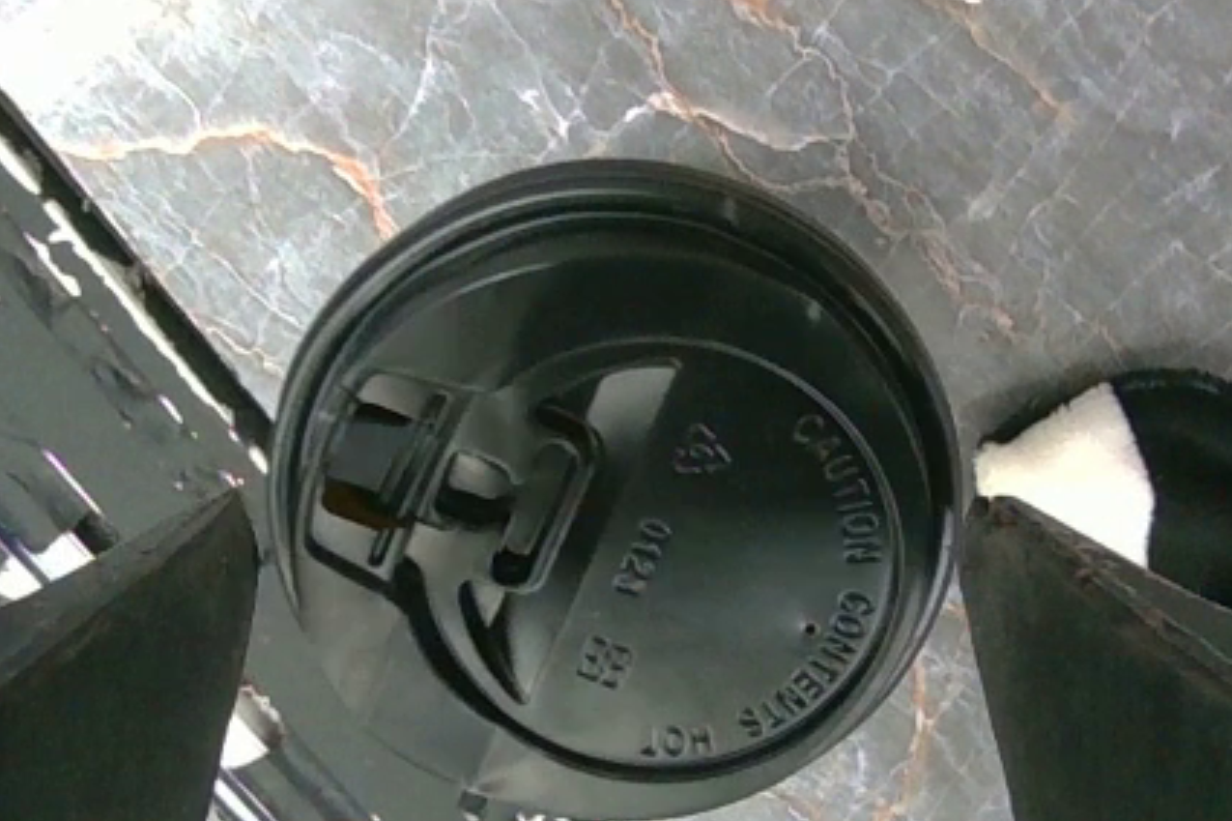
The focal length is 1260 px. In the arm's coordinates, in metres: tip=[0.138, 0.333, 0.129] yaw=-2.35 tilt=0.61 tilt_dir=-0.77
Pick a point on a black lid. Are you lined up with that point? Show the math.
Black lid: at (618, 471)
Where the gripper would land if lowered straight down: (604, 509)
Offset right in the picture ~ 0.001 m
Offset up in the picture ~ 0.006 m
Picture right, in the arm's axes = (cos(yaw), sin(yaw)) = (cos(-2.35), sin(-2.35)) = (-0.703, -0.711)
Picture up, in the arm's axes = (-sin(yaw), cos(yaw)) = (0.711, -0.703)
Move = offset right * picture right + offset up * picture up = 0.001 * (-0.703, -0.711) + 0.006 * (0.711, -0.703) = (0.004, -0.005) m
Target = tip + move = (0.138, 0.333) + (0.004, -0.005) = (0.142, 0.328) m
Length of the move = sqrt(0.004**2 + (-0.005)**2) = 0.006 m
Lined up (within 0.02 m)? 0.006 < 0.02, so yes
